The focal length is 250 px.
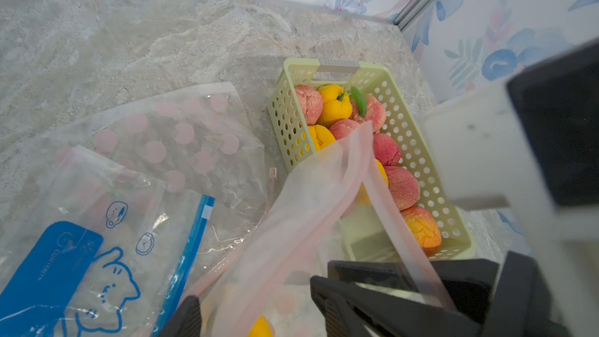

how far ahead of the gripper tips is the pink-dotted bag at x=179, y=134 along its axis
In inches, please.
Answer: 9.5
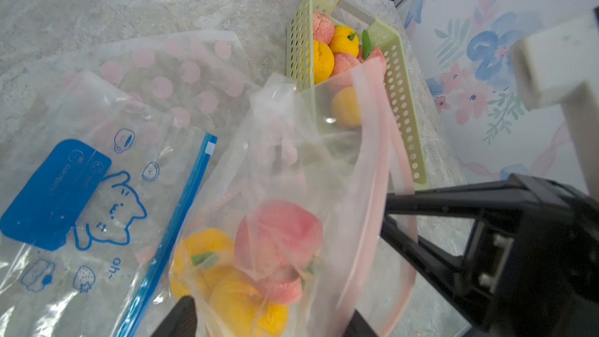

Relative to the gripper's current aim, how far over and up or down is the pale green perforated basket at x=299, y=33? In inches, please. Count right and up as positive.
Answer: [2.1, 2.9]
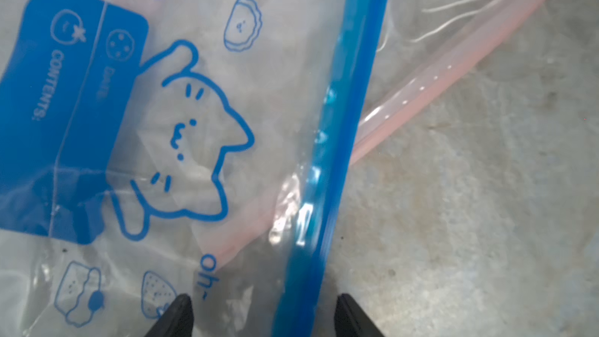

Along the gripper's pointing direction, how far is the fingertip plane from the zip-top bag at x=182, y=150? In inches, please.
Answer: 1.3
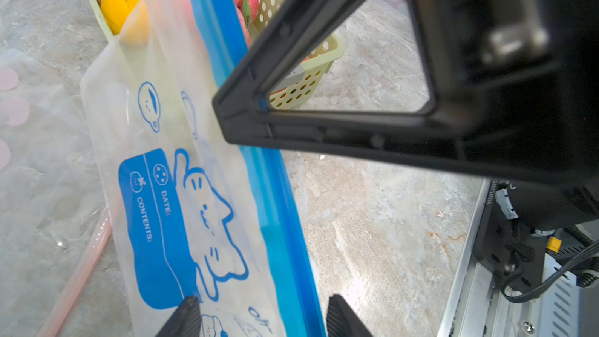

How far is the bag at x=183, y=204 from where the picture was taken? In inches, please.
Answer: 5.6
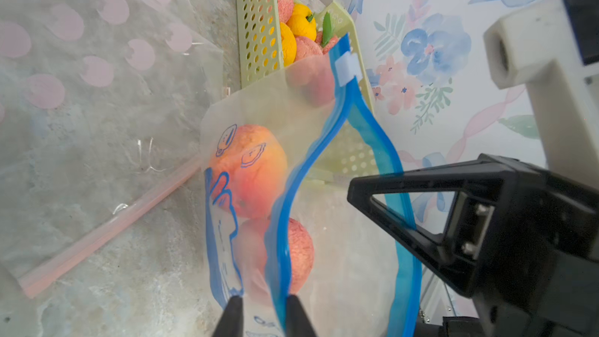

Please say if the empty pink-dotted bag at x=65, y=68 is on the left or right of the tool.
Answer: left
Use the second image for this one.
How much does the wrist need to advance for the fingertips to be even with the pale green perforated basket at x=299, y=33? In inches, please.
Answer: 15.0
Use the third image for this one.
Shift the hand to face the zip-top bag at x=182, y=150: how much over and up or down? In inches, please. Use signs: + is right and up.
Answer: [-1.3, 1.8]
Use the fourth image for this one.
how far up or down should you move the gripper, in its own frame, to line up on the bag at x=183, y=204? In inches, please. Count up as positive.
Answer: 0.1
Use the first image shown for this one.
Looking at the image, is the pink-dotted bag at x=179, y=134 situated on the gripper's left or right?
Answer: left
